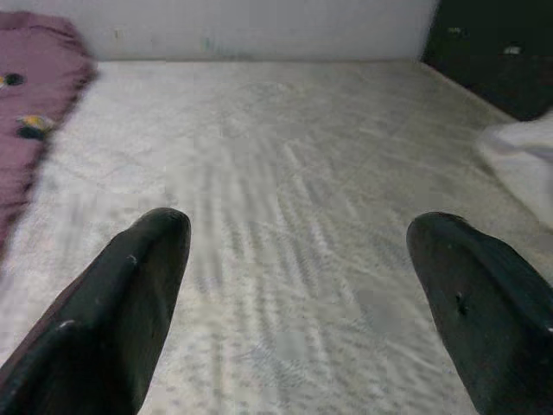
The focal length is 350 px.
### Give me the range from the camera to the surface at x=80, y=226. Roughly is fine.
approx. 58 cm

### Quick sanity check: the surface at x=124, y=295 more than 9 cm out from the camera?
no

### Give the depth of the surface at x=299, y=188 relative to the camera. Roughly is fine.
approx. 69 cm

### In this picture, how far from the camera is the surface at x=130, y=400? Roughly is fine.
approx. 7 cm

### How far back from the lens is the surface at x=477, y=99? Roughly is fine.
approx. 113 cm

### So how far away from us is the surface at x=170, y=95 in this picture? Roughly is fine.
approx. 100 cm

